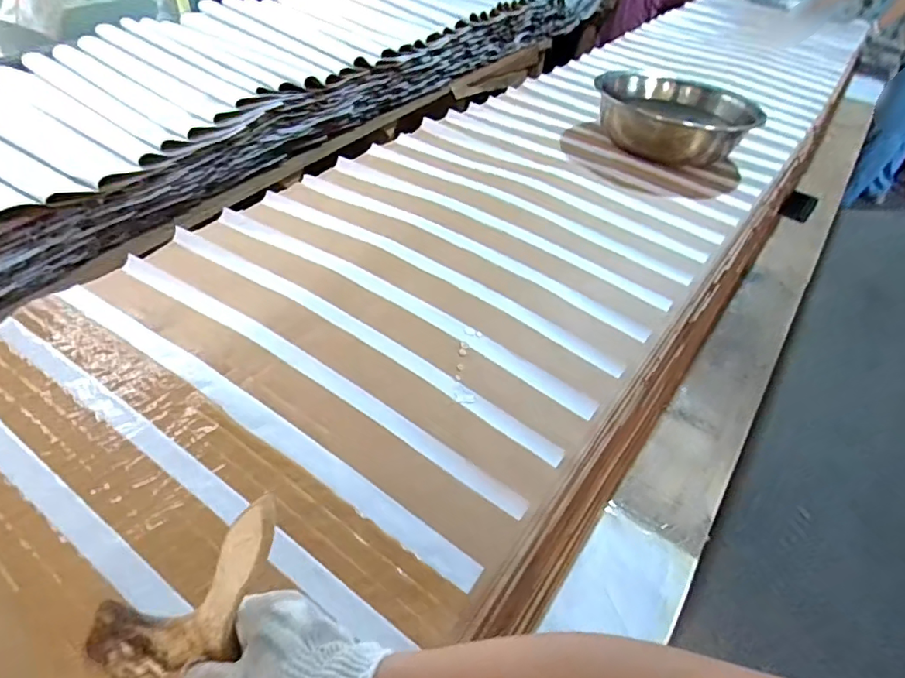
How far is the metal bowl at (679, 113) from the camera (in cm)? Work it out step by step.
Edge pixels: (593, 83), (766, 114)
Real size ~ 42.4 cm
Size in pixels = sqrt((766 - 593)**2 + (114 - 83)**2) = 176 px
Focal length ~ 530 px
Distance = focal length * real size / size in pixels = 530 * 42.4 / 176 = 127.7 cm
